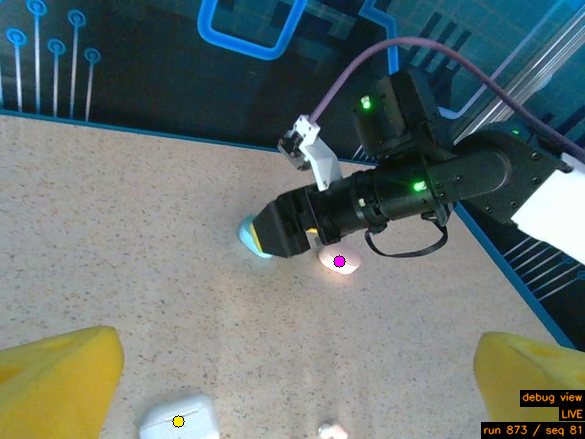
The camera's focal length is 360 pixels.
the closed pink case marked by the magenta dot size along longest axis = 5.9cm
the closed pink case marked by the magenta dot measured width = 3.7cm
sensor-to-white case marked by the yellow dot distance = 27.6cm
